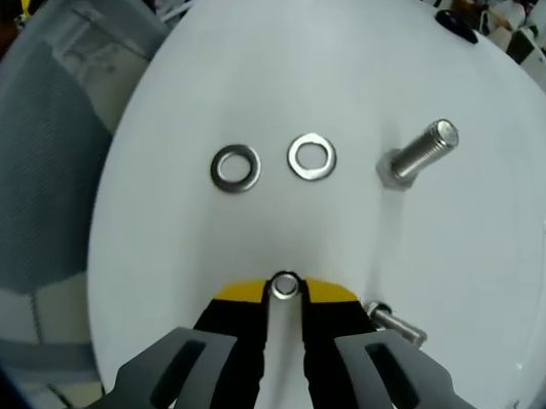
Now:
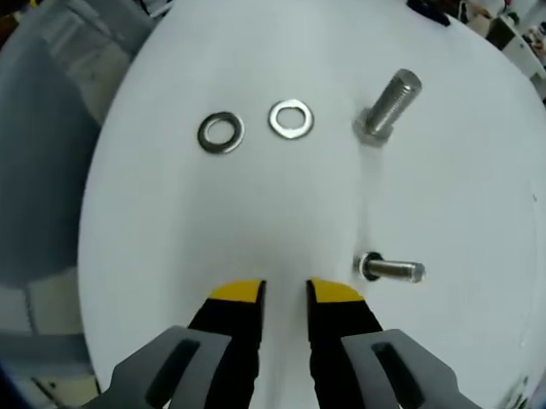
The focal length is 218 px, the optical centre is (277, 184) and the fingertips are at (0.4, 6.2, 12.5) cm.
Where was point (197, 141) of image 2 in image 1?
[210, 176]
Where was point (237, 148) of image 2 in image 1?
[252, 187]
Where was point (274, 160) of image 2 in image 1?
[292, 203]
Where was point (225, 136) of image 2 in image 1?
[240, 173]
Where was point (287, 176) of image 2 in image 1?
[304, 223]
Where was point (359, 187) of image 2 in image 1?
[376, 237]
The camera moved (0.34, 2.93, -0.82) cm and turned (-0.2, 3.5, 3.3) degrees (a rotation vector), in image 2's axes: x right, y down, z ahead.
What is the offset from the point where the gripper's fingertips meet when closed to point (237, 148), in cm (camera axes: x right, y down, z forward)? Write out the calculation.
Same point in image 1: (252, 187)
Lens distortion: small
Without the rotation = (252, 187) rotated by (0.2, -3.5, -3.3) degrees = (239, 188)
Shift in y = 188 − 148 = 40 px
Pixels from centre = 188 − 184 = 4 px
Depth = (focal length × move down − pixels from centre × move ahead) ÷ shift = (218 × 2.93 − 4 × (-0.82)) ÷ 40 = (638.74 − (-3.28)) ÷ 40 = 642.02 ÷ 40 = 16.1 cm
Right of the camera ≈ -3.1 cm
Down from the camera ≈ -2.7 cm
Offset = (right, down, depth) − fingertips = (-3.1, -2.7, 16.1) − (0.4, 6.2, 12.5) = (-3.5, -8.9, 3.6) cm
Would the fingertips close on that exact spot? no
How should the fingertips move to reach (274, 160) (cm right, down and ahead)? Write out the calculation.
Same point in image 1: (292, 203)
Lens distortion: small
Without the rotation = (292, 203) rotated by (0.2, -3.5, -3.3) degrees = (280, 202)
Shift in y = 202 − 160 = 42 px
Pixels from centre = 202 − 184 = 18 px
Depth = (focal length × move down − pixels from centre × move ahead) ÷ shift = (218 × 2.93 − 18 × (-0.82)) ÷ 42 = (638.74 − (-14.76)) ÷ 42 = 653.5 ÷ 42 = 15.6 cm
Right of the camera = (x − centre x) × depth ÷ focal length = (274 − 277) × 15.6 ÷ 218 = -0.2 cm
Down from the camera = (y − centre y) × depth ÷ focal length = (160 − 184) × 15.6 ÷ 218 = -1.7 cm
Offset = (right, down, depth) − fingertips = (-0.2, -1.7, 15.6) − (0.4, 6.2, 12.5) = (-0.6, -7.9, 3.1) cm
Would the fingertips close on that exact spot? no
